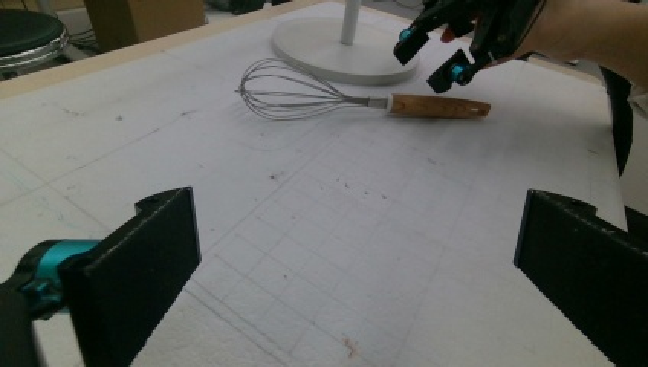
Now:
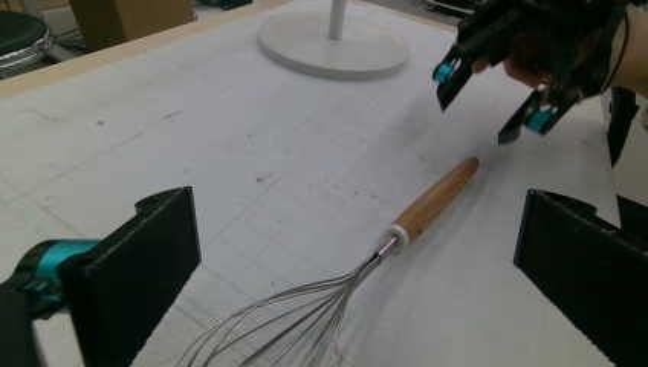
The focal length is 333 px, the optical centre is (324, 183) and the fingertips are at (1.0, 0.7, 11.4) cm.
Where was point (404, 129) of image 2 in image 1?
[414, 133]
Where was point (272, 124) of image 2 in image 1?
[286, 124]
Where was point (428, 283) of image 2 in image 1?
[437, 281]
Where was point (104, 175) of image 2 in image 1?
[123, 167]
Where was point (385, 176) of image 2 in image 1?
[396, 178]
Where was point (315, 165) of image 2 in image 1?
[327, 165]
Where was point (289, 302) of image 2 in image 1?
[302, 295]
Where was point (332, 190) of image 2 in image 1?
[343, 189]
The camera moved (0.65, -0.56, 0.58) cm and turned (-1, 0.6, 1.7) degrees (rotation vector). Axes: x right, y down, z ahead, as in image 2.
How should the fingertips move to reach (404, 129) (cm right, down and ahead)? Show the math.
In image 1: (414, 133)
Lens distortion: small
Without the rotation = (414, 133) rotated by (1, -0.6, -1.7) degrees = (409, 125)
Disparity in x = 409 - 404 = 5 px, too small to triangulate
Depth by eye ≈ 33.4 cm
Right of the camera = (x - centre x) × depth / focal length = (404 - 324) × 33.4 / 333 = 8.0 cm
Down from the camera = (y - centre y) × depth / focal length = (129 - 183) × 33.4 / 333 = -5.4 cm
From the fingertips = (right, down, depth) - fingertips = (8.0, -5.4, 33.4) - (1.0, 0.7, 11.4) = (7.0, -6.1, 22.0) cm
Between the fingers? no
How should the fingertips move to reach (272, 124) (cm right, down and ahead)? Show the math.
In image 1: (286, 124)
Lens distortion: small
Without the rotation = (286, 124) rotated by (1, -0.6, -1.7) degrees = (281, 119)
Disparity in x = 281 - 272 = 9 px, too small to triangulate
Depth by eye ≈ 31.2 cm
Right of the camera = (x - centre x) × depth / focal length = (272 - 324) × 31.2 / 333 = -4.9 cm
Down from the camera = (y - centre y) × depth / focal length = (124 - 183) × 31.2 / 333 = -5.5 cm
From the fingertips = (right, down, depth) - fingertips = (-4.9, -5.5, 31.2) - (1.0, 0.7, 11.4) = (-5.9, -6.2, 19.8) cm
Between the fingers? no
